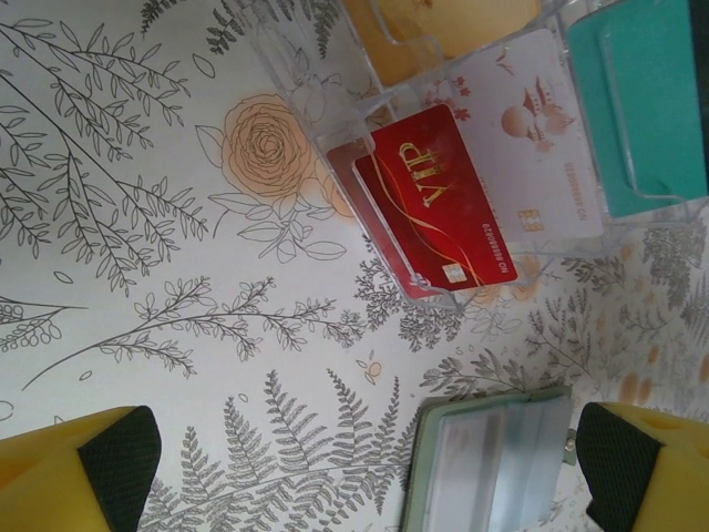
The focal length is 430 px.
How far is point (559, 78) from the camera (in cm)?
14.3
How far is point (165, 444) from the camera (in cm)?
16.1
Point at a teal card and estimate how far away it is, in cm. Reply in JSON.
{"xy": [654, 100], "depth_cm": 15.7}
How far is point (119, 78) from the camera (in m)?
0.135
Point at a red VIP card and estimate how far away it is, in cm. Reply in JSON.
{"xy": [437, 200], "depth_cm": 17.6}
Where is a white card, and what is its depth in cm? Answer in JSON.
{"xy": [532, 144], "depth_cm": 16.3}
